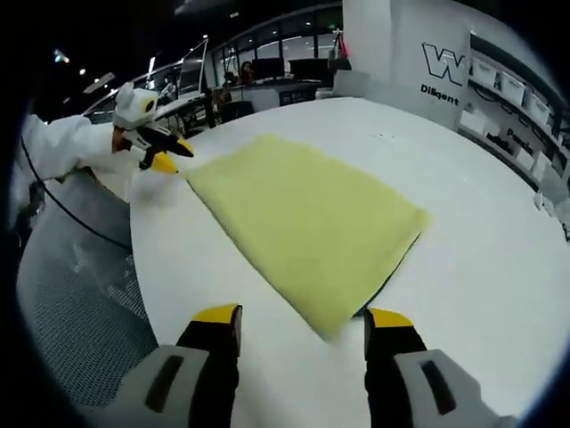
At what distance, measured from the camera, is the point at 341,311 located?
14.4cm

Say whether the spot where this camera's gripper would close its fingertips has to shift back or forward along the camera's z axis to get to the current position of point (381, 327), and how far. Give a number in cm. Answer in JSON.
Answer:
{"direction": "back", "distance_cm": 5.2}

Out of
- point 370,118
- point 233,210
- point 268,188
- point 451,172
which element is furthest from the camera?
point 370,118

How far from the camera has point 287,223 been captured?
219mm

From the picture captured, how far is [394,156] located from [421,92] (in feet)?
7.805

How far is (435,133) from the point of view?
513mm

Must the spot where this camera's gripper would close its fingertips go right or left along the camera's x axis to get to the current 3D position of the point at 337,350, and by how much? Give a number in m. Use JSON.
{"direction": "right", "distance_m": 0.022}

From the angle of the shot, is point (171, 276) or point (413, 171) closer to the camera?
point (171, 276)

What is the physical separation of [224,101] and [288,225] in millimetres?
3250

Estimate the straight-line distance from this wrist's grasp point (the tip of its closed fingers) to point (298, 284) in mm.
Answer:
39

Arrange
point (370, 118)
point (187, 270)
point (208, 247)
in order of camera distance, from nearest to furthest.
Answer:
1. point (187, 270)
2. point (208, 247)
3. point (370, 118)

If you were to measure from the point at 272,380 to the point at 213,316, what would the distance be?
77 mm

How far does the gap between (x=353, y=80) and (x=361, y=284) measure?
244.7cm

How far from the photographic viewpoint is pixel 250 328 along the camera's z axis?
0.138 m

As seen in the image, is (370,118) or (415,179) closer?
(415,179)

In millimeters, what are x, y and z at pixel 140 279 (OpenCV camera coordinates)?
(-196, 72, 169)

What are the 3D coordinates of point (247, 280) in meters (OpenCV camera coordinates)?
(-0.046, 0.056, 0.171)

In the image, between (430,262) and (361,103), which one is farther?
(361,103)

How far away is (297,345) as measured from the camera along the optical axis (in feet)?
0.415

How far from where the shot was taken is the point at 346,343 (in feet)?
0.408

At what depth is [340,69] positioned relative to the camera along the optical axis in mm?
1760

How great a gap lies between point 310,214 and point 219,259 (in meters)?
0.119

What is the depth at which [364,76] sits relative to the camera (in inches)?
63.26

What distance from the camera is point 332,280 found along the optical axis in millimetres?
166

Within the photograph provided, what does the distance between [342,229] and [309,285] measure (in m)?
0.077

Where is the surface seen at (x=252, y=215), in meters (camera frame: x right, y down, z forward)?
(-0.054, -0.009, 0.233)

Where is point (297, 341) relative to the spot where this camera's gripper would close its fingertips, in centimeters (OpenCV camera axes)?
(-1.0, 4.0, 0.2)
